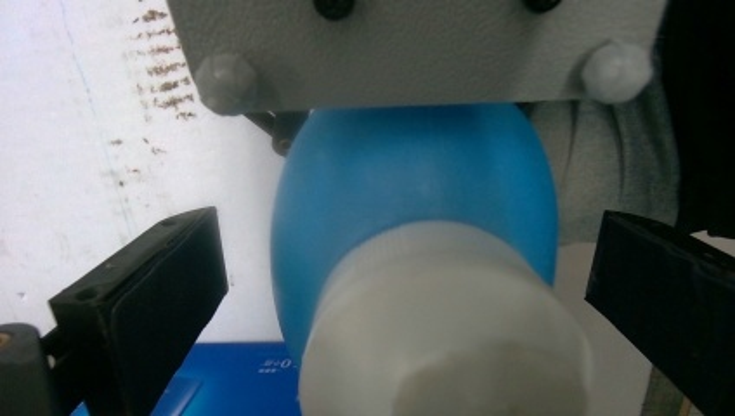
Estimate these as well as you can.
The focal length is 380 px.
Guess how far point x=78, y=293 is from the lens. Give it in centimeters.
The depth is 7.1cm.
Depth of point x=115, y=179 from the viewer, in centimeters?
About 28.5cm.
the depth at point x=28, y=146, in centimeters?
About 28.0cm.
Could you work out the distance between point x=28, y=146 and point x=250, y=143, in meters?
Looks like 0.170m.
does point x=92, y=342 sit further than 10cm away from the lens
No
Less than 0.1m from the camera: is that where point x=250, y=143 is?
No
